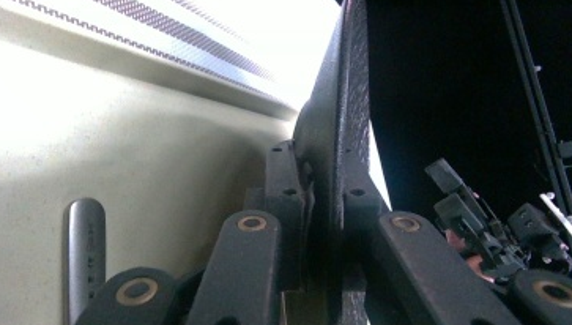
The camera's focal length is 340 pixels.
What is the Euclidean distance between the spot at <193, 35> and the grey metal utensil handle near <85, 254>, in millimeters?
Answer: approximately 132 mm
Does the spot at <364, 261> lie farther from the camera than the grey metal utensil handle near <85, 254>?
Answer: nope
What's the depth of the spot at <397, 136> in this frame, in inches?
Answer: approximately 47.8 in
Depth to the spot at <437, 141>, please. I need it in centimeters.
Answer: approximately 116.6 cm
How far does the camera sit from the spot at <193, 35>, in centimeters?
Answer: approximately 19.1 cm
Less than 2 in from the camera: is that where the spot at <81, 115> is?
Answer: nope
